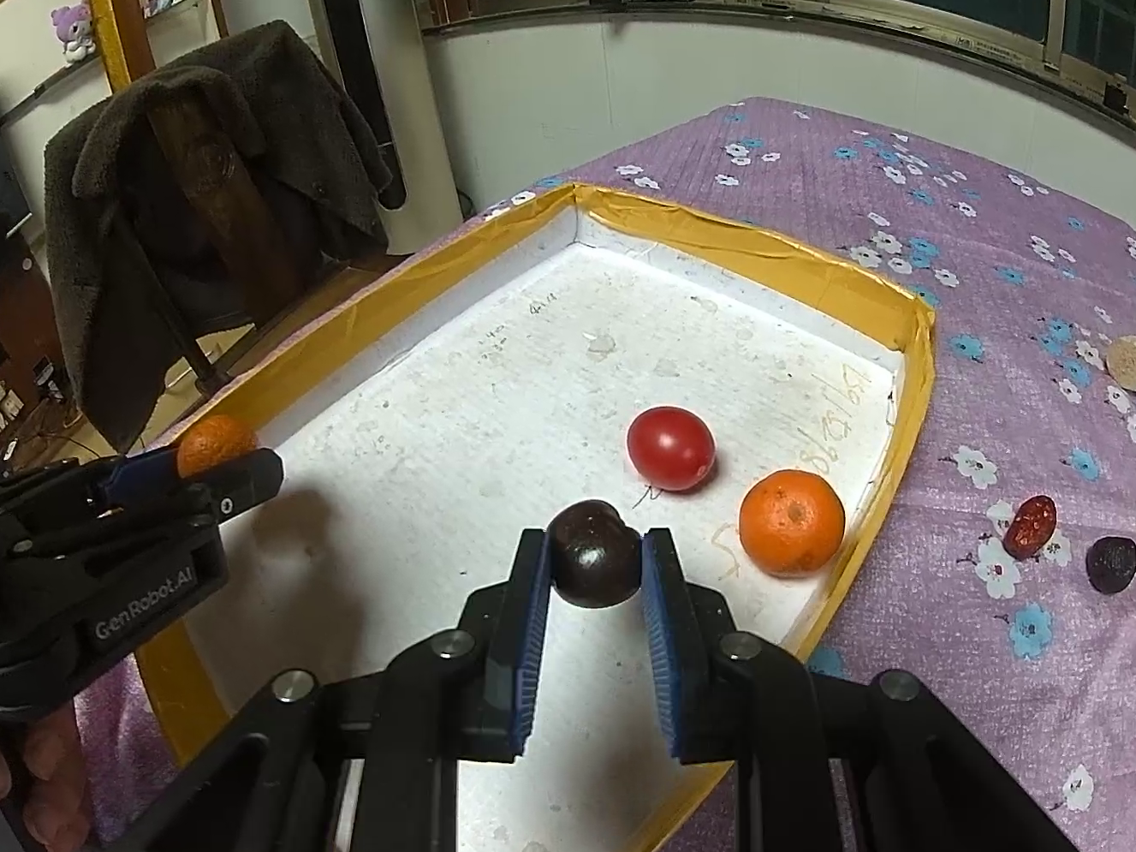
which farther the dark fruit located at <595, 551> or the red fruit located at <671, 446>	red fruit
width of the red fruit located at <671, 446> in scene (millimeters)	31
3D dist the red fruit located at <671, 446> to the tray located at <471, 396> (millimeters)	100
